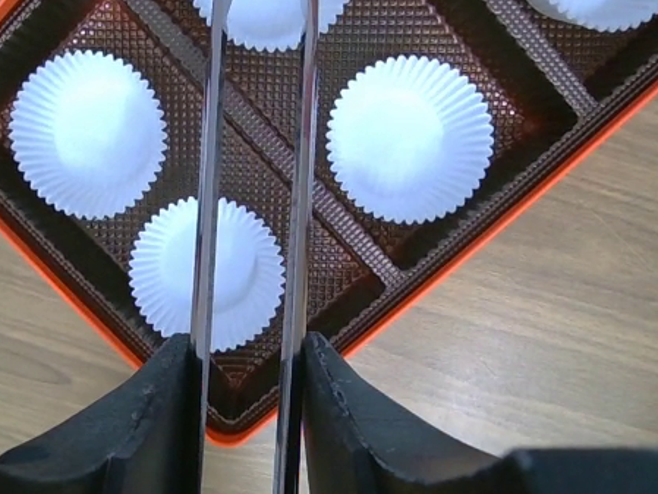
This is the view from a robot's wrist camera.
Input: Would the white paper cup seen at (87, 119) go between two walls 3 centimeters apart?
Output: No
